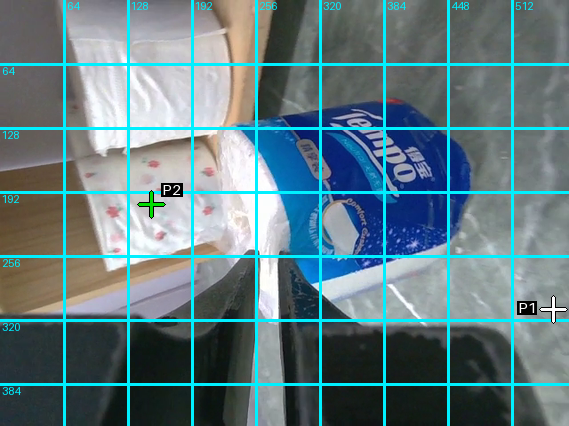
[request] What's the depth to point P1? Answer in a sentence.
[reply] From the viewpoint of this photo, point P1 is 18.0cm away.
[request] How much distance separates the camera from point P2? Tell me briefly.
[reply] Point P2 sits 30.0cm from the camera.
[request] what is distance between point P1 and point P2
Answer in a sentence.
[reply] In the real scene, point P1 and point P2 are separated by 28.9cm, point to point.
